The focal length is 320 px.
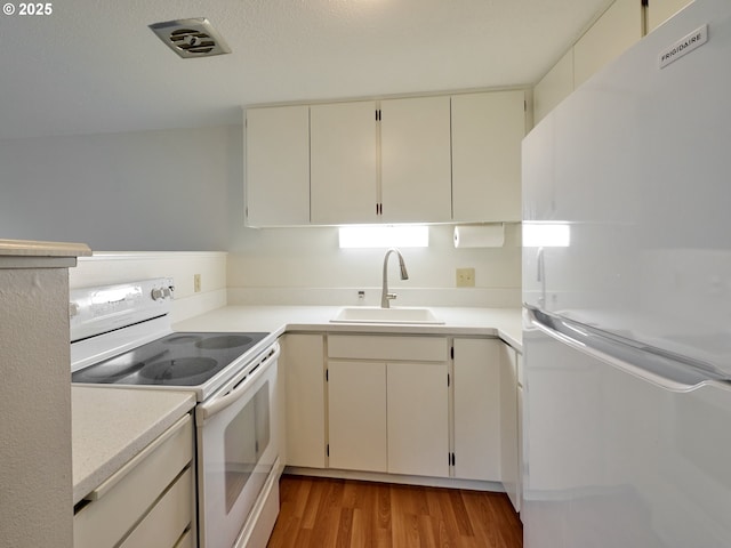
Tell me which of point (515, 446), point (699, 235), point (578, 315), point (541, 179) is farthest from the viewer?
point (515, 446)

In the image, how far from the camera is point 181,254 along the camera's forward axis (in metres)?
1.77

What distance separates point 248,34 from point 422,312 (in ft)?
5.40

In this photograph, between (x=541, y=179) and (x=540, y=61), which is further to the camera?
(x=540, y=61)

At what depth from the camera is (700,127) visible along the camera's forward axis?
423mm

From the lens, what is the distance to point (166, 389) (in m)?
0.86

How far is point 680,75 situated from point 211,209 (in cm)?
243

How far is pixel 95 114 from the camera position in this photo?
2.08 m

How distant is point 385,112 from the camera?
187 cm

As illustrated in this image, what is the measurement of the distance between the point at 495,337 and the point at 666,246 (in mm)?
1153

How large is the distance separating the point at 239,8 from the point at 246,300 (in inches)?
65.5

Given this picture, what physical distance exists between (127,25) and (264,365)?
149 centimetres

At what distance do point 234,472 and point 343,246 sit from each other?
144cm

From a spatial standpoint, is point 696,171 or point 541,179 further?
point 541,179

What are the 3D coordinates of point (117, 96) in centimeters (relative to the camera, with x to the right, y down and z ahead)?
(-145, -104, 185)

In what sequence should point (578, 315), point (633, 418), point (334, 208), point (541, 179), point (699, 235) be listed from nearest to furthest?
1. point (699, 235)
2. point (633, 418)
3. point (578, 315)
4. point (541, 179)
5. point (334, 208)

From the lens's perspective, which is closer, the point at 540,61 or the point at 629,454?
the point at 629,454

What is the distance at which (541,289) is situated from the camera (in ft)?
2.78

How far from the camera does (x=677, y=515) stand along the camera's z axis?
0.46 meters

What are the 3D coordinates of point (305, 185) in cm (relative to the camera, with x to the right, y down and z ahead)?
(-37, -54, 194)

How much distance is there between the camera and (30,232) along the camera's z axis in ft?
8.16

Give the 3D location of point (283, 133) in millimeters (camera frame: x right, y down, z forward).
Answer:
(-502, -867, 1946)

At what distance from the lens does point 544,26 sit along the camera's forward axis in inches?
52.4
